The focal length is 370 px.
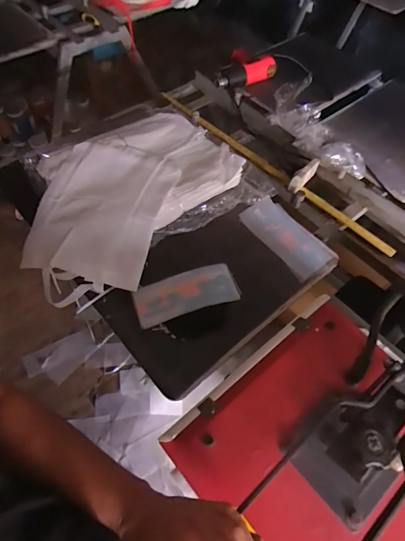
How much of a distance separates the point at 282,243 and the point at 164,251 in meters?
0.311

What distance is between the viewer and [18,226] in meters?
1.751

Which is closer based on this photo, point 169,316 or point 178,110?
point 169,316

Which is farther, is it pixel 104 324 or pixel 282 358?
pixel 104 324

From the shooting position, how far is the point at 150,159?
40.09 inches

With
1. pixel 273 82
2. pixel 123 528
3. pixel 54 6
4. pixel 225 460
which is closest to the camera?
pixel 123 528

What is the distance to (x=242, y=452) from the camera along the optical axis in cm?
52.2

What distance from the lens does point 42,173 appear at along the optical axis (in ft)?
3.188

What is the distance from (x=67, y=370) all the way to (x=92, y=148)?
99.2cm

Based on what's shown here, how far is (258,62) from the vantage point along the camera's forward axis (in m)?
1.346

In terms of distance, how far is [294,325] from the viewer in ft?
2.184

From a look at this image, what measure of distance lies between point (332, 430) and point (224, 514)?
23.4cm

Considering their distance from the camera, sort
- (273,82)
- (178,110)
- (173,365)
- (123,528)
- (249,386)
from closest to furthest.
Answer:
(123,528), (249,386), (173,365), (178,110), (273,82)

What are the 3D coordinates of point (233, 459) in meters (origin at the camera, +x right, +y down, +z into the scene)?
(0.044, 0.266, 0.515)

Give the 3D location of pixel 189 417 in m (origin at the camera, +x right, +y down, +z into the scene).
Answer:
(-0.020, 0.228, 0.565)

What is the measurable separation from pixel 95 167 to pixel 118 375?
91.6cm

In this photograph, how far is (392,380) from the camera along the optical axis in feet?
1.696

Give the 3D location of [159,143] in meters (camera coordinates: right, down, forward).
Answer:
(-0.122, -0.364, 1.050)

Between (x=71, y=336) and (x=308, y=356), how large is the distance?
126.2cm

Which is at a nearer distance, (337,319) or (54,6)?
(337,319)

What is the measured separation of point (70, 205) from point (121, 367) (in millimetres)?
882

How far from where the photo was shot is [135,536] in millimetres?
380

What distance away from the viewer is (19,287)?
1.617 metres
